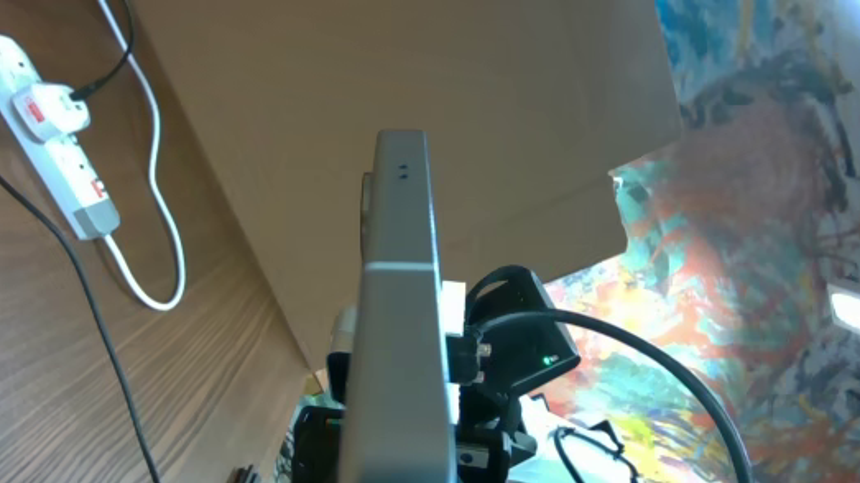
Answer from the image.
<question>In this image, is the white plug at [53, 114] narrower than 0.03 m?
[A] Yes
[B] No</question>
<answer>[B] No</answer>
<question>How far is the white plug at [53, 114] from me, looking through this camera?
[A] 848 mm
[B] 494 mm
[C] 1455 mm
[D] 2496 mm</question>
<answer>[B] 494 mm</answer>
